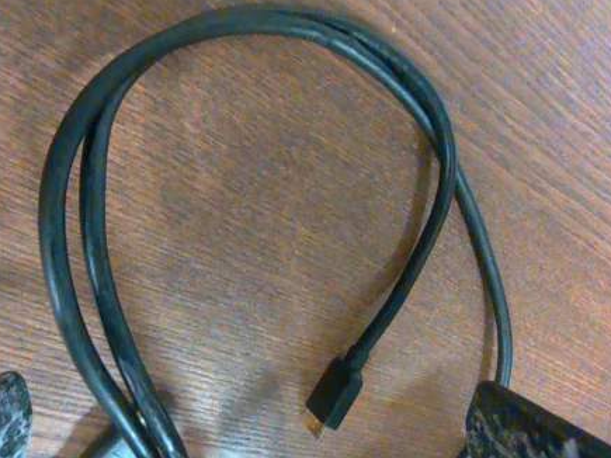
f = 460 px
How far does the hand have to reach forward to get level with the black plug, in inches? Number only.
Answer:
2.1
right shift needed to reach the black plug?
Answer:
Yes.
